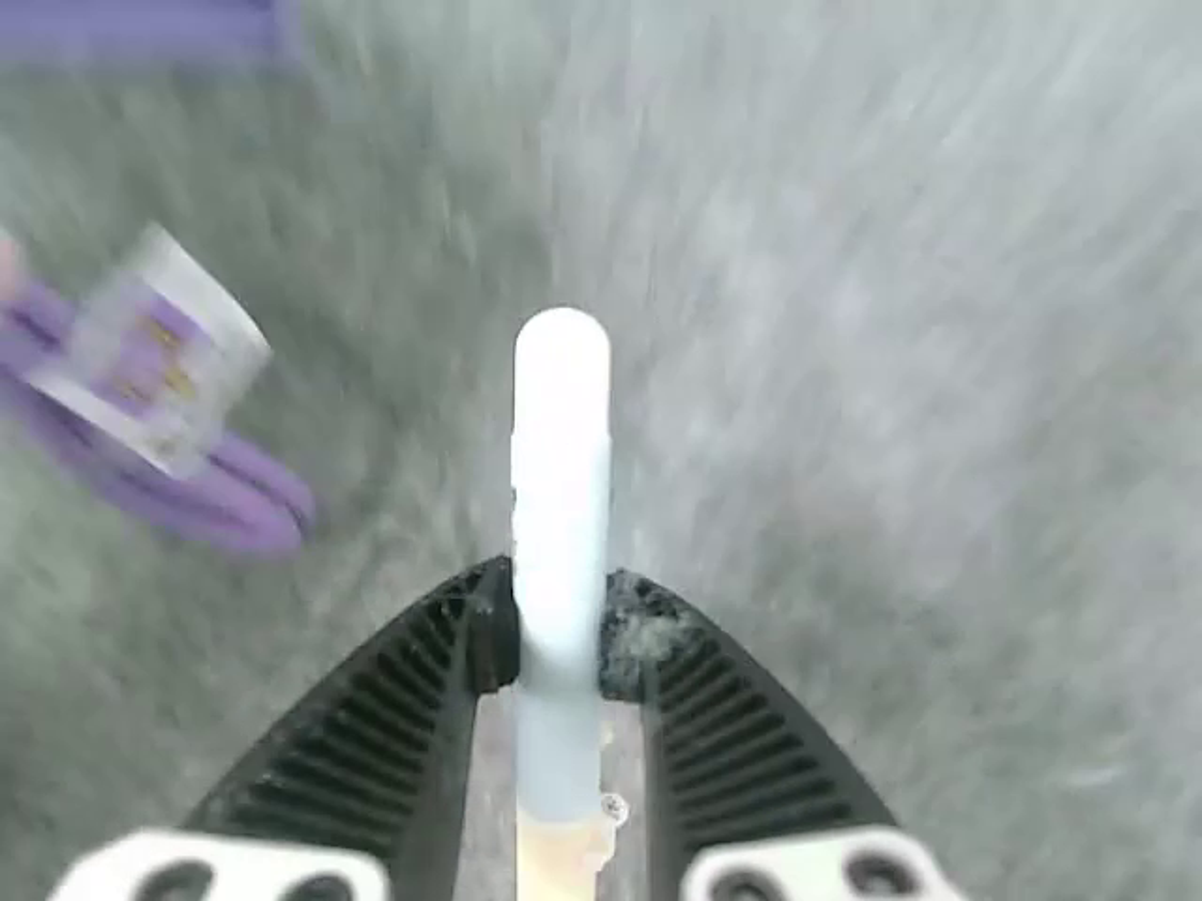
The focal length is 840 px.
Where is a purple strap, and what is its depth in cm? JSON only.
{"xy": [179, 488], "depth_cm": 20.2}
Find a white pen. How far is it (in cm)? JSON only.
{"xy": [560, 488], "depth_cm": 11.2}
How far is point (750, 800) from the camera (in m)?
0.089
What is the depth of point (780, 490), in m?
0.212
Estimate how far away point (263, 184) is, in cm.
21.1
